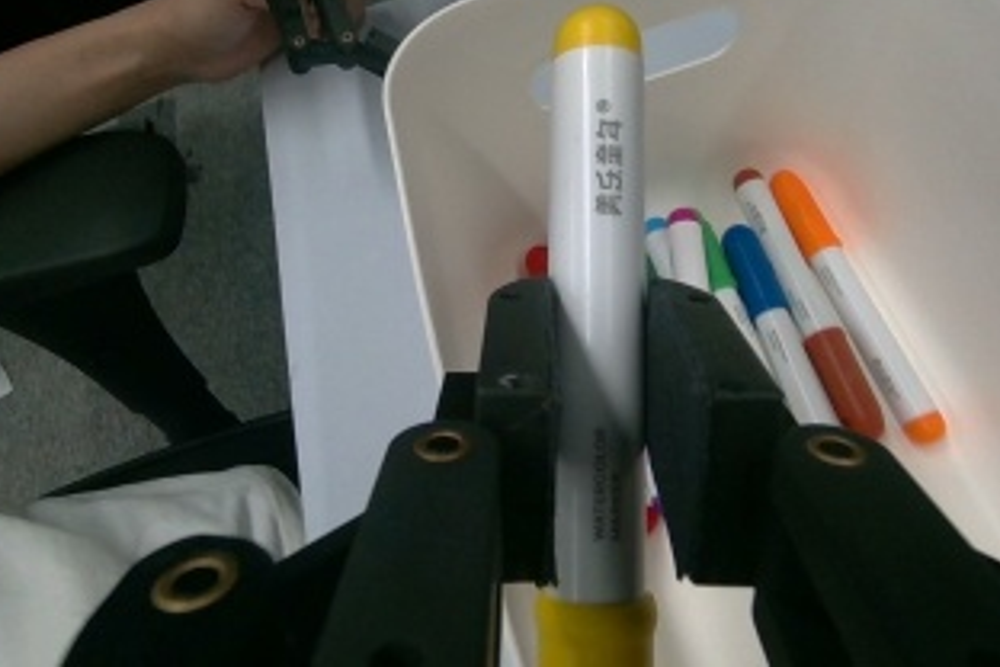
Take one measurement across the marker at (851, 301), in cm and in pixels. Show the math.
True span ≈ 13.1 cm
Opposite edges: (779, 175), (933, 441)
Span in the image = √((933 - 779)² + (441 - 175)²) = 307 px
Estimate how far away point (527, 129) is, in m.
0.279
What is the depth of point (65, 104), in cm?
37.1
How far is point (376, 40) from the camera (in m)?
0.334
